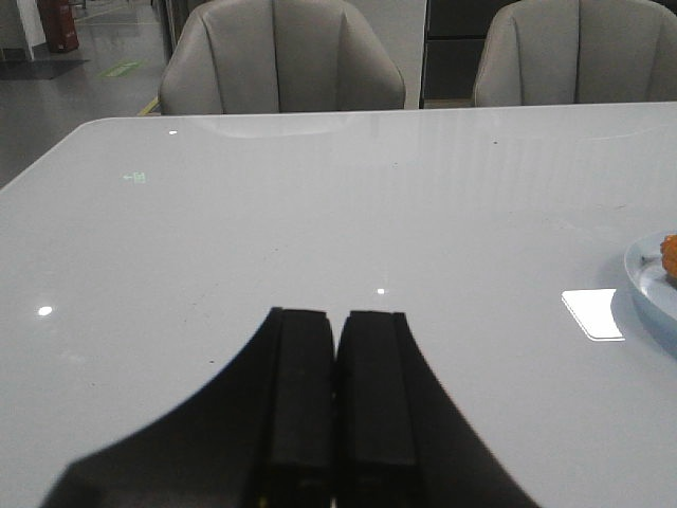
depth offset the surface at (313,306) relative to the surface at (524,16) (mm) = -639
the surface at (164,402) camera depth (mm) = 319
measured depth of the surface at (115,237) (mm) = 504
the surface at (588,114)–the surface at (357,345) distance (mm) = 875
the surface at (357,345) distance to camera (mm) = 101
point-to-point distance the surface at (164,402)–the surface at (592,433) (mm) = 252
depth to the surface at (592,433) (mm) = 297
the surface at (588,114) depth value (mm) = 849
